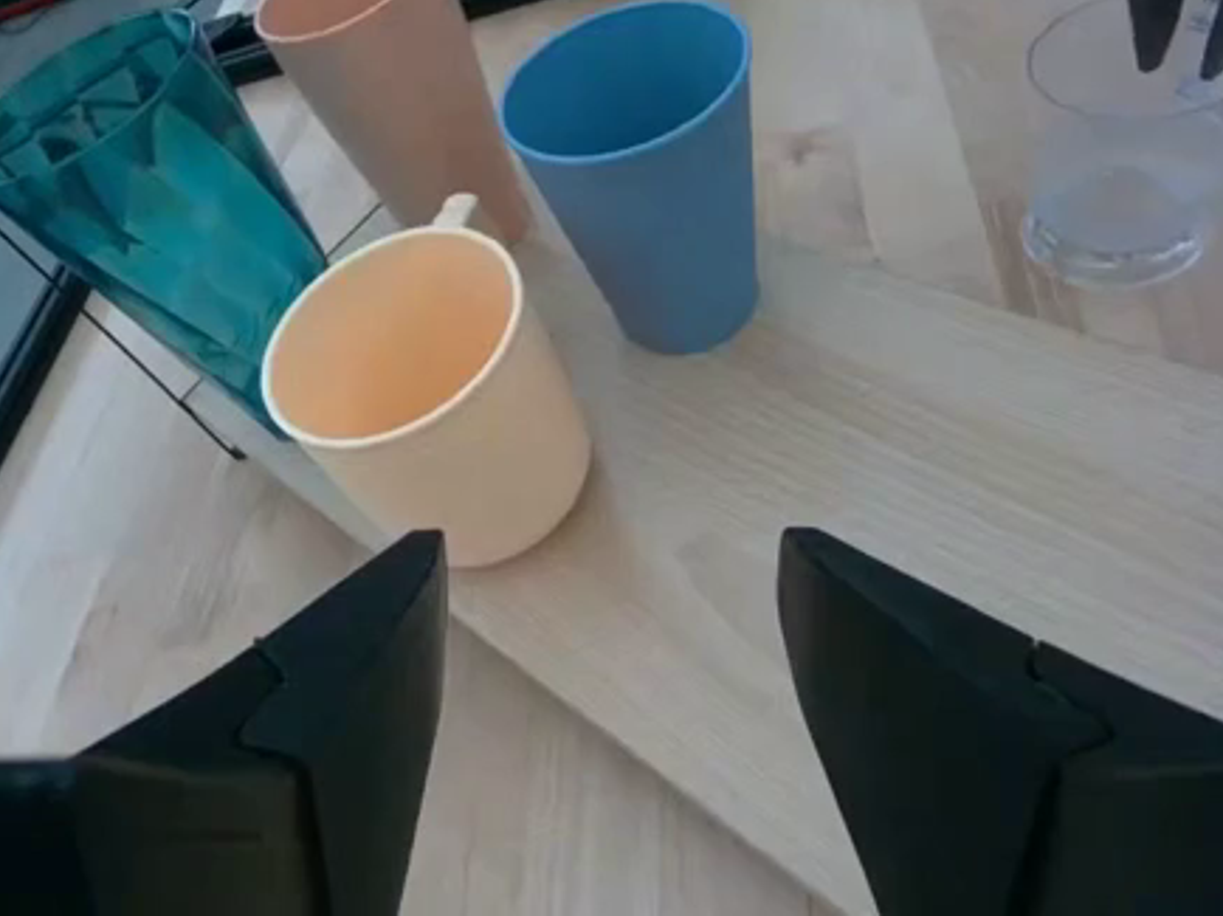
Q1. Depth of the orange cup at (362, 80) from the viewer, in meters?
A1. That's 0.33 meters.

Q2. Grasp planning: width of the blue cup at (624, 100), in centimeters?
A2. Close to 7 centimeters.

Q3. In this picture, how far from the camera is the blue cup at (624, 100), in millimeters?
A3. Depth: 321 millimeters.

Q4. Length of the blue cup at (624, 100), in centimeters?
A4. My estimate is 11 centimeters.

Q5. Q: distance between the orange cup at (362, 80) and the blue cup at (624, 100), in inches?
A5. About 4 inches, straight-line.

